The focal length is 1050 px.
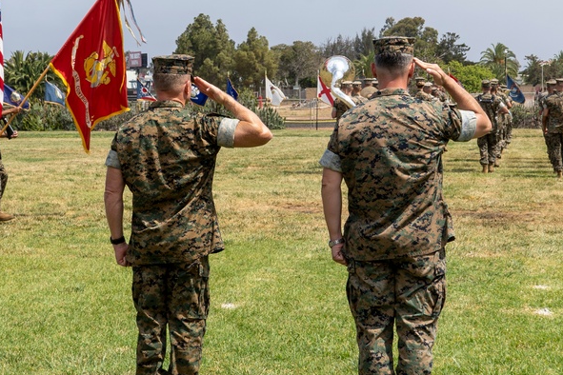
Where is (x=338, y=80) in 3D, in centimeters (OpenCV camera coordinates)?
(158, -296, 2902)

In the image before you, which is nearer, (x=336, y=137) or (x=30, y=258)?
(x=336, y=137)

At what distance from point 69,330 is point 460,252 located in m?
5.20

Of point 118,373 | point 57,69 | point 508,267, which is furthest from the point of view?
point 57,69

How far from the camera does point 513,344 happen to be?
748 centimetres

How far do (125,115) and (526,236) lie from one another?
3512 centimetres

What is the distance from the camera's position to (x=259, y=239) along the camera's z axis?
13186 millimetres

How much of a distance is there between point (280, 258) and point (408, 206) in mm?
6499

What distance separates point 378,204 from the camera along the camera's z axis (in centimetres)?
518

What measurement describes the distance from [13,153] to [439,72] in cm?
2848

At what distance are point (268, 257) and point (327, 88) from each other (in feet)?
72.7

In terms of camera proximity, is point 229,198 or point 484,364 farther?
point 229,198

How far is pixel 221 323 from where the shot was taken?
8.34 metres

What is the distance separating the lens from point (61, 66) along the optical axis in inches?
530

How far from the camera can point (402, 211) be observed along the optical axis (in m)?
5.18

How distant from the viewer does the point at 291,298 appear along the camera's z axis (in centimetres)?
927

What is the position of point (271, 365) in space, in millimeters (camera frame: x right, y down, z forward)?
(-63, 1189, 6994)

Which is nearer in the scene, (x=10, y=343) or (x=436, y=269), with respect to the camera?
(x=436, y=269)

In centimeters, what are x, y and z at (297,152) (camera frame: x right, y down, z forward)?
(49, -104, 3149)

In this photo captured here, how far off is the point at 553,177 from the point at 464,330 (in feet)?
47.7

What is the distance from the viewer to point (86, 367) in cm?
704

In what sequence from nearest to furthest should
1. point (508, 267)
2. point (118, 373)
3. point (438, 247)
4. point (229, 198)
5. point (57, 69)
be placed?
1. point (438, 247)
2. point (118, 373)
3. point (508, 267)
4. point (57, 69)
5. point (229, 198)

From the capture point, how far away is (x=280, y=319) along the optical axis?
8400 millimetres
